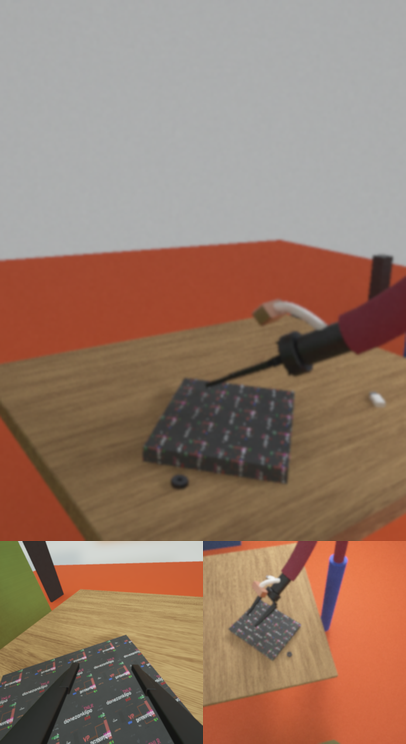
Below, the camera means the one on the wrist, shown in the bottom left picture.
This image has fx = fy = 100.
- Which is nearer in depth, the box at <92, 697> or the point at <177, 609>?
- The box at <92, 697>.
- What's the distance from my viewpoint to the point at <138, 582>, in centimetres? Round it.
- Around 222cm.
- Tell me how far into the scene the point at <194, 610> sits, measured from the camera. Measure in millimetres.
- Around 276mm.
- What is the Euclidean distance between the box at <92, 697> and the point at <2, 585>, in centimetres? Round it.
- Around 57cm.
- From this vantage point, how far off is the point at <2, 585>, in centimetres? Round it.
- Around 41cm.
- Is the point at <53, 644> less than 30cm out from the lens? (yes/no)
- Yes.
